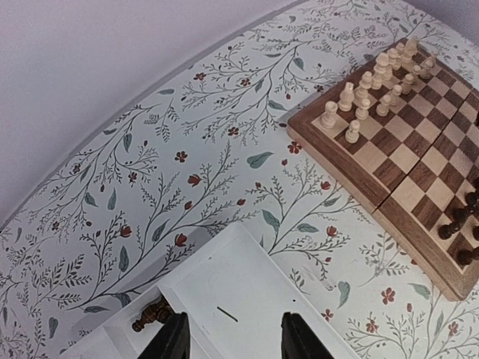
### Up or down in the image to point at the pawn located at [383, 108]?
up

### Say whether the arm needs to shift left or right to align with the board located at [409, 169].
right

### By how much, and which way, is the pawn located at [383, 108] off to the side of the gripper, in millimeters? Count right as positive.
178

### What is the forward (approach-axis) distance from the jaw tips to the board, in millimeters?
180

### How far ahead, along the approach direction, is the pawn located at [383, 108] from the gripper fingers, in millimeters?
237

